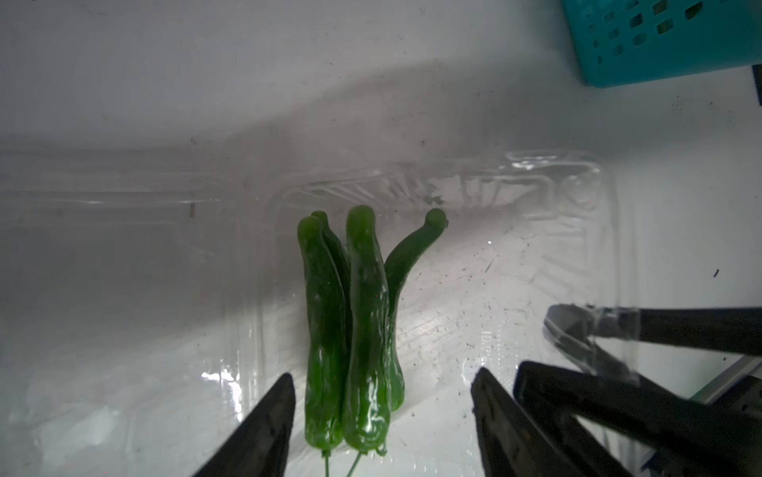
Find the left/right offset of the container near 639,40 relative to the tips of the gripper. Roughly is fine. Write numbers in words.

Right by seventeen centimetres.

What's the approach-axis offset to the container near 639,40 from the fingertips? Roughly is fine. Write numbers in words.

Fourteen centimetres.

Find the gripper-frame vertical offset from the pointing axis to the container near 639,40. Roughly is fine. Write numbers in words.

Up by eleven centimetres.

